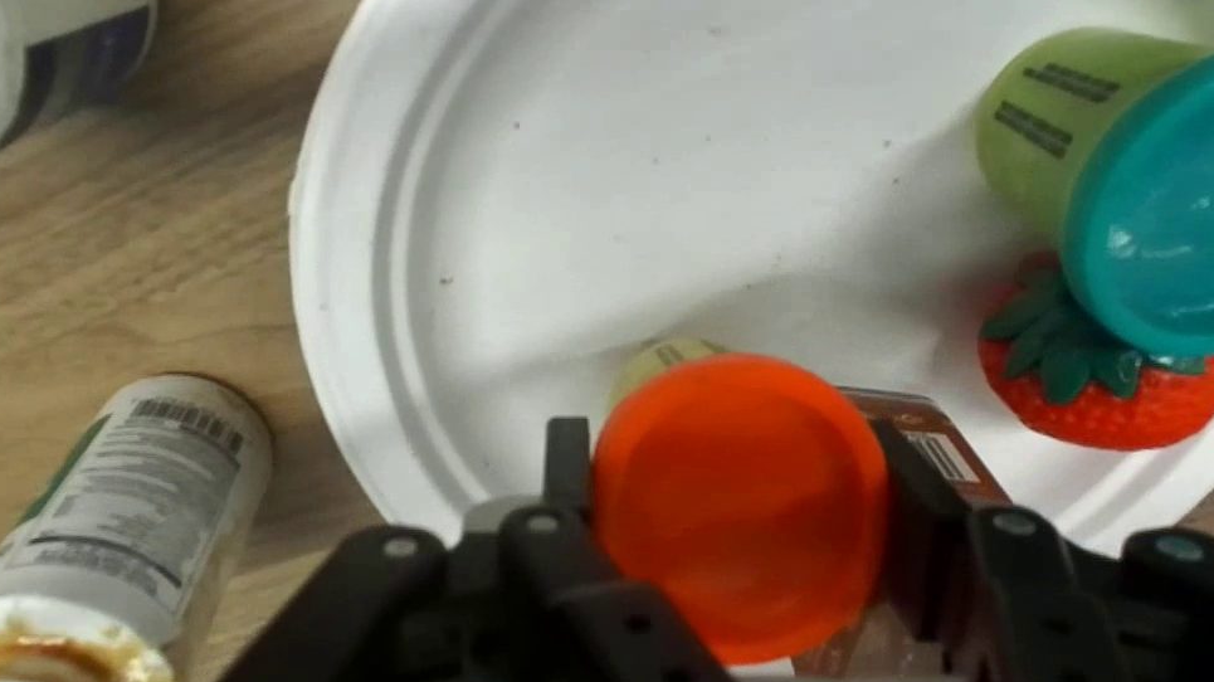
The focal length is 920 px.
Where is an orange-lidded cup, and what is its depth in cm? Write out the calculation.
Location: (739, 531)
Endpoints: (594, 475), (885, 544)
Span in the image = √((885 − 594)² + (544 − 475)²) = 299 px
Real span ≈ 4.9 cm
Depth = focal length × real span ÷ span in the image = 920 × 4.9 ÷ 299 = 15.1 cm
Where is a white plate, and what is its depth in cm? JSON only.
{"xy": [625, 180], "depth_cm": 19.5}
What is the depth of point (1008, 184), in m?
0.180
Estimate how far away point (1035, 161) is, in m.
0.166
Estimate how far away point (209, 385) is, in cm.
21.2
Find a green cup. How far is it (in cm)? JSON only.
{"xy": [1165, 199], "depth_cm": 14.7}
